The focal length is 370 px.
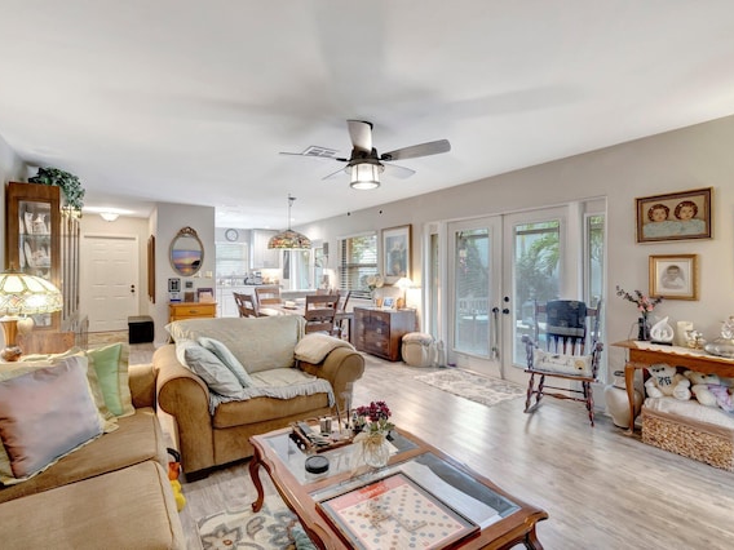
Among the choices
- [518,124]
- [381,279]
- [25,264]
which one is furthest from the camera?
[381,279]

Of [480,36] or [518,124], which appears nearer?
[480,36]

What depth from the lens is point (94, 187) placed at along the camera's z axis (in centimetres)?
506

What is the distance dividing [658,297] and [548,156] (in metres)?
1.64

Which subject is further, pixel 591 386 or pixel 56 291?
pixel 591 386

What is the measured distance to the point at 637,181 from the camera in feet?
11.0

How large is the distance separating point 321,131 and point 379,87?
0.83 meters

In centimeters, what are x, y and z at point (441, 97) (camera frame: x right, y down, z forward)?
(49, -118, 247)

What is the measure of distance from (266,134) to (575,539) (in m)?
3.36

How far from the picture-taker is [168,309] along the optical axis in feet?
20.2

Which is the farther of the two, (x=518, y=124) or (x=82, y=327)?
(x=82, y=327)

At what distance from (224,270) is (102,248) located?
2.87 metres

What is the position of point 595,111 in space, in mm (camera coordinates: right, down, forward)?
(1645, -1183, 2736)

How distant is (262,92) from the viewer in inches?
94.1

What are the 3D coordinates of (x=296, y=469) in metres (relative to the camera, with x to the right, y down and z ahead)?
(-0.32, 0.88, 1.68)

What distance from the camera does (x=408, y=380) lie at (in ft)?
15.0

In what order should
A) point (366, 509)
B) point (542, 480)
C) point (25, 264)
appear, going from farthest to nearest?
1. point (25, 264)
2. point (542, 480)
3. point (366, 509)

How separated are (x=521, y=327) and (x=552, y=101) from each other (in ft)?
8.84

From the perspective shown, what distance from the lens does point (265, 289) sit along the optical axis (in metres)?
5.76

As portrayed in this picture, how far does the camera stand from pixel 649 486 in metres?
2.36

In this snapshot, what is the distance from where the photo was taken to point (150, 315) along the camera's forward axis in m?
6.98

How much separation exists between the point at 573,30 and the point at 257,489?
2.84 metres

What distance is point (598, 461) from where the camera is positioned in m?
2.65
